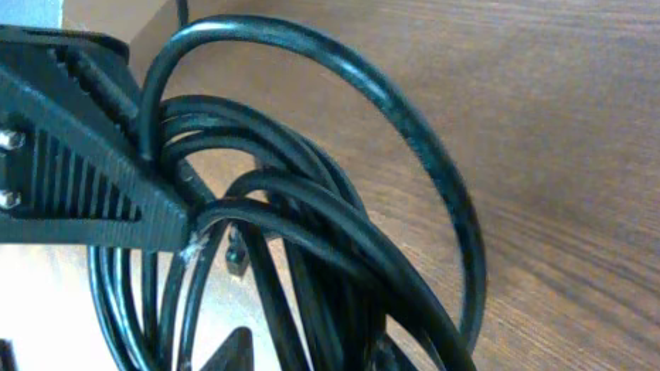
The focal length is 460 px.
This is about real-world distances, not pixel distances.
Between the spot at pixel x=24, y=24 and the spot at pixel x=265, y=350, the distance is 227 millimetres.
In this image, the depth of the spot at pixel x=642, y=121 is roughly 255 millimetres.
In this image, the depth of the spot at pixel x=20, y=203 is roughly 146 millimetres.
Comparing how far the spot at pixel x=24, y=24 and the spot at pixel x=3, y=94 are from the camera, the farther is the spot at pixel x=24, y=24.
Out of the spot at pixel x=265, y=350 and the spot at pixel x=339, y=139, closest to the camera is the spot at pixel x=265, y=350.
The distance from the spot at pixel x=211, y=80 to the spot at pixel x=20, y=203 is 427 millimetres.
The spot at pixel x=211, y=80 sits 550 millimetres from the camera.
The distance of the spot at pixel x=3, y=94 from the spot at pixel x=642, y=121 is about 294 millimetres.
